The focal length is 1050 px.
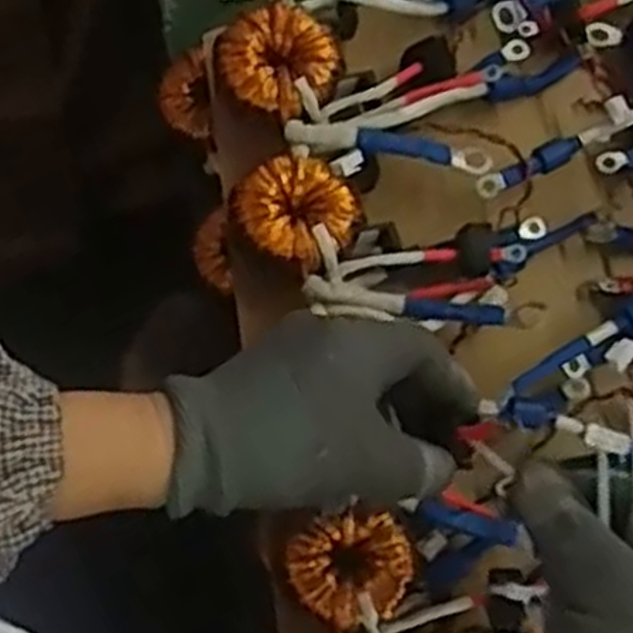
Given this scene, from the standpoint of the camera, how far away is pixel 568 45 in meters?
0.553

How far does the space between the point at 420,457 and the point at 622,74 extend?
0.276 meters

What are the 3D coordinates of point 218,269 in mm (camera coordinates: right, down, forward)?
(-52, -25, 548)

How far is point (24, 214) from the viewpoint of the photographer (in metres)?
1.114

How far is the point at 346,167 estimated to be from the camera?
51.1cm

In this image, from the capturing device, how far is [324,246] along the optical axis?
499 millimetres

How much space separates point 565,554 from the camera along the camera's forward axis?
37.4 centimetres

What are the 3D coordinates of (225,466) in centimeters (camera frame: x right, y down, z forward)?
(-3.4, 5.6, 38.8)

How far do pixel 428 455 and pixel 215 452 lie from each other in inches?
3.52

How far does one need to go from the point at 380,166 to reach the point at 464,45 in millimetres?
80

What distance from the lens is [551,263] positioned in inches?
21.62

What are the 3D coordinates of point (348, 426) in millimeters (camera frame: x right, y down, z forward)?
(12, 41, 397)

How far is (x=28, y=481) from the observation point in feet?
1.214

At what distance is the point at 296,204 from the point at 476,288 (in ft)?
0.319

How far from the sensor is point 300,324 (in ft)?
1.382

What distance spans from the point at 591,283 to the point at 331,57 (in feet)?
0.573

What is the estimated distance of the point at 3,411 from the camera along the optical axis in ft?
1.225
